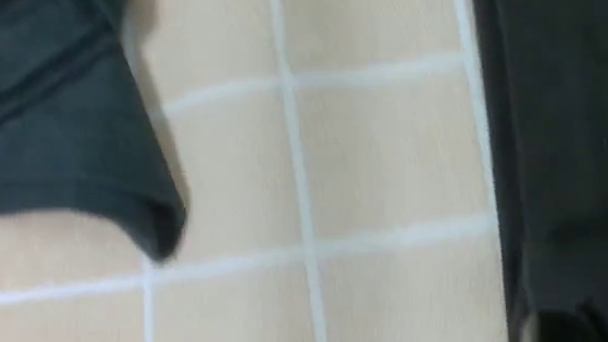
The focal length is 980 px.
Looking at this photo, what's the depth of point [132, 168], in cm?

Somewhere near 23.2 centimeters.

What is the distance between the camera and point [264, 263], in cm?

23.4 centimeters from the camera.

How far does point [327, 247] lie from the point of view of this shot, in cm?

Point [327, 247] sits about 23.1 centimeters away.

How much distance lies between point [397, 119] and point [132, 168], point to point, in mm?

Roughly 62 millimeters in a straight line.

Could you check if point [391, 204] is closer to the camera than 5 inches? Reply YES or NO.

NO.

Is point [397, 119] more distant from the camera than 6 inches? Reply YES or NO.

YES.

